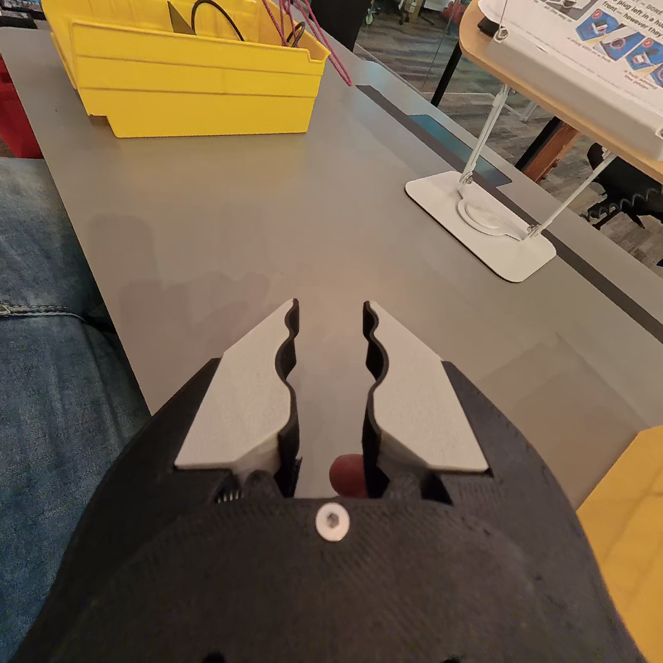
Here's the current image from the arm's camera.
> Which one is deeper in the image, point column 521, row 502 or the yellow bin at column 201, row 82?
Probably the yellow bin at column 201, row 82.
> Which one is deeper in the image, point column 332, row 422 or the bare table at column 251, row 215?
Probably the bare table at column 251, row 215.
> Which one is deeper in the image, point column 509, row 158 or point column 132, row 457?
Probably point column 509, row 158.
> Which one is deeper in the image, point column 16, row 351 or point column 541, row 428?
Probably point column 541, row 428.
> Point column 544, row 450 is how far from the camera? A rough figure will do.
The camera is 0.25 meters from point column 544, row 450.
